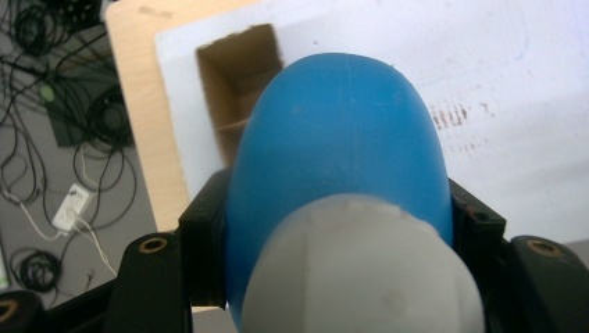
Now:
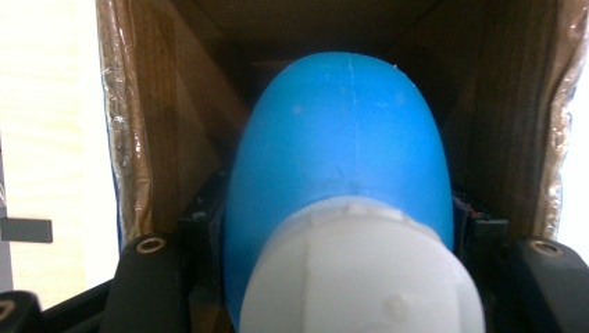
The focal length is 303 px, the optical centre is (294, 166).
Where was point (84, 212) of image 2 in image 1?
hidden
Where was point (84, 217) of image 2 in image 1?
hidden
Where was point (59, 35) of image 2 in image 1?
[166, 145]
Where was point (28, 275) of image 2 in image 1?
hidden
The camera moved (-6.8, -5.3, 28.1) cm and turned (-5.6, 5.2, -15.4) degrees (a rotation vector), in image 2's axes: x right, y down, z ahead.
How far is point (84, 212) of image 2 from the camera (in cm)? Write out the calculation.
Same point in image 1: hidden, so can't triangulate
Estimated depth ~ 26.0 cm
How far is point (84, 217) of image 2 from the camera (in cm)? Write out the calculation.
Same point in image 1: hidden, so can't triangulate
Estimated depth ~ 26.1 cm
